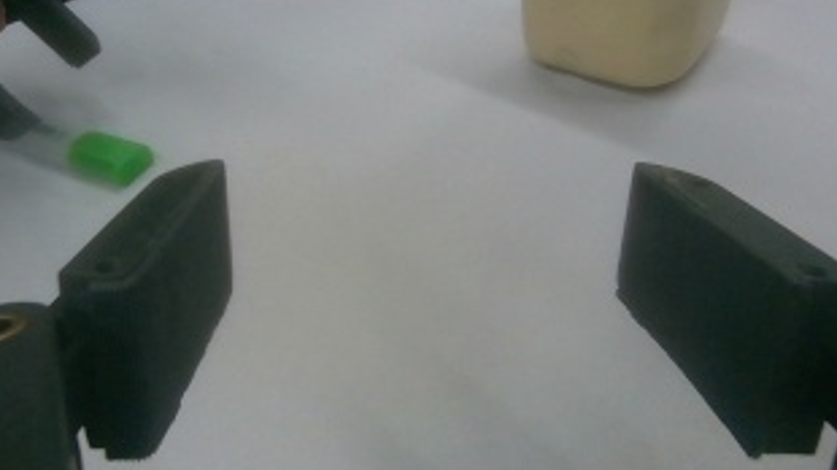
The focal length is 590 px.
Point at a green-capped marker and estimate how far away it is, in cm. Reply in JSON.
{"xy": [109, 158], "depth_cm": 29.5}
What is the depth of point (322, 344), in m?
0.205
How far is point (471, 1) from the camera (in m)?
0.383
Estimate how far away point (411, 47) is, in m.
0.351
